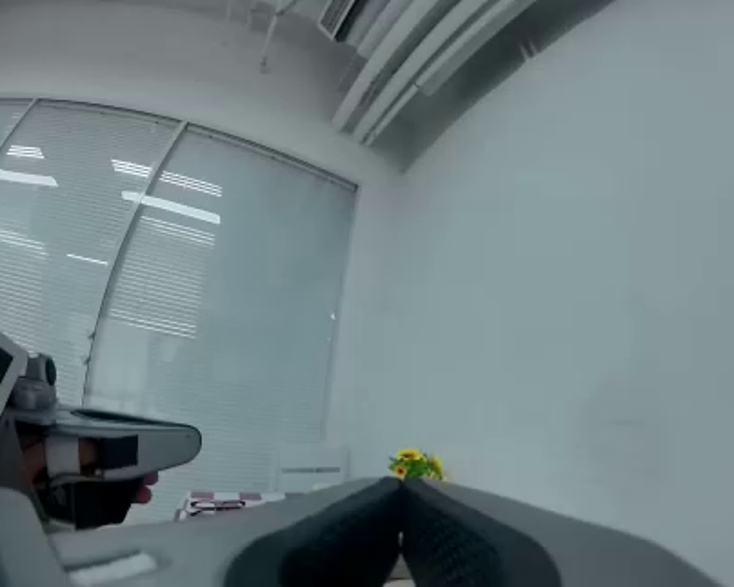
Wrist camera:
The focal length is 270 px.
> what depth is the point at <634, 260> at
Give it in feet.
approximately 1.7 ft
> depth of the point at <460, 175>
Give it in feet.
approximately 4.3 ft
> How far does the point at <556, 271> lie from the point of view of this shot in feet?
approximately 2.3 ft
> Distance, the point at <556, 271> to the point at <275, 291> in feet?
approximately 3.9 ft
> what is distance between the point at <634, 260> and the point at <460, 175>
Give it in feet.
approximately 3.2 ft
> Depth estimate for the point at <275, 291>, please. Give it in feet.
approximately 4.4 ft
